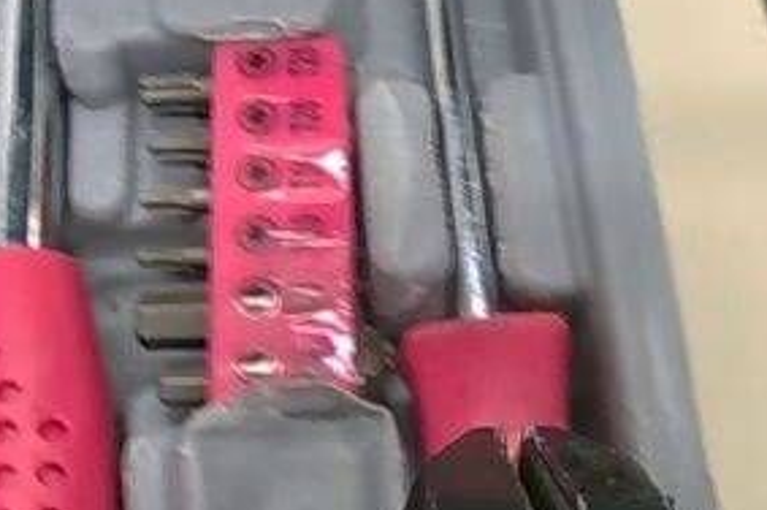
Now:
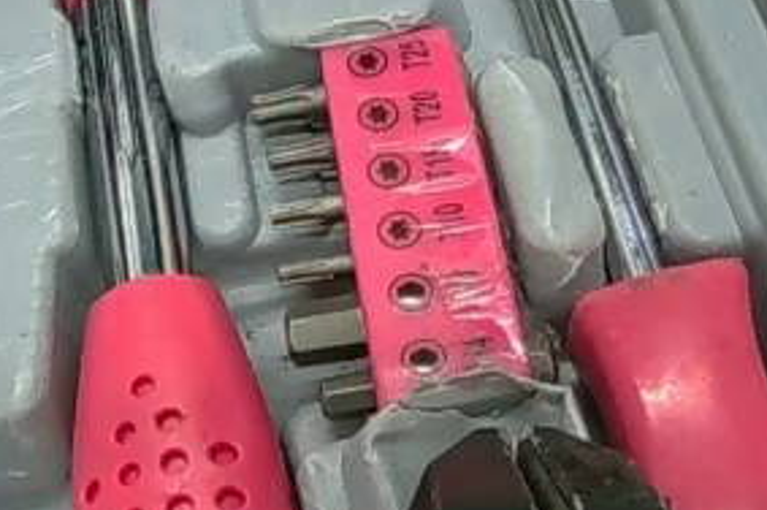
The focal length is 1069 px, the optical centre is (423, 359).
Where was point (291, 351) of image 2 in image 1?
[137, 335]
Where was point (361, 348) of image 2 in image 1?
[202, 343]
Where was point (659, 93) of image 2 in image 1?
[528, 135]
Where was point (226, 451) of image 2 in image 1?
[55, 427]
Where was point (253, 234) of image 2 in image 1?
[124, 212]
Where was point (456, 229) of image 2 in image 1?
[310, 241]
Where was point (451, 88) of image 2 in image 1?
[332, 100]
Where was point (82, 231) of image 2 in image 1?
out of view
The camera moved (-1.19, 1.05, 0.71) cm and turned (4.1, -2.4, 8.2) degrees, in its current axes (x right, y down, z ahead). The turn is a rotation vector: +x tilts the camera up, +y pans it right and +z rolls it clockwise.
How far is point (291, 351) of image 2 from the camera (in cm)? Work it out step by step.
Same point in image 1: (137, 335)
Lens distortion: small
Corrected for the turn = (137, 335) rotated by (-4.1, 2.4, -8.2) degrees = (189, 449)
Parallax in x = 189 - 291 = -102 px
Pixels from centre = 189 - 423 = -234 px
Depth = (focal length * move right - pixels from centre * move ahead) / parallax = (1069 * (-1.19) - (-234) * 0.71) / (-102) = (-1272.11 - (-166.14)) / (-102) = -1105.97 / (-102) = 10.8 cm
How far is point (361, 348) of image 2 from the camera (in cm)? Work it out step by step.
Same point in image 1: (202, 343)
Lens distortion: small
Corrected for the turn = (202, 343) rotated by (-4.1, 2.4, -8.2) degrees = (253, 448)
Parallax in x = 253 - 361 = -108 px
Pixels from centre = 253 - 423 = -170 px
Depth = (focal length * move right - pixels from centre * move ahead) / parallax = (1069 * (-1.19) - (-170) * 0.71) / (-108) = (-1272.11 - (-120.7)) / (-108) = -1151.41 / (-108) = 10.7 cm
